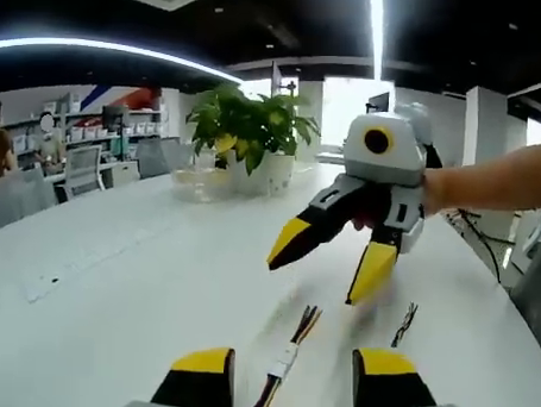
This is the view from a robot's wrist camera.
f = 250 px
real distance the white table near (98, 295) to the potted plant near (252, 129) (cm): 52.5
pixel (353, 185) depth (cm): 22.6
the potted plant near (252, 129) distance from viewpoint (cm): 63.5
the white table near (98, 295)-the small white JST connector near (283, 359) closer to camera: small white JST connector
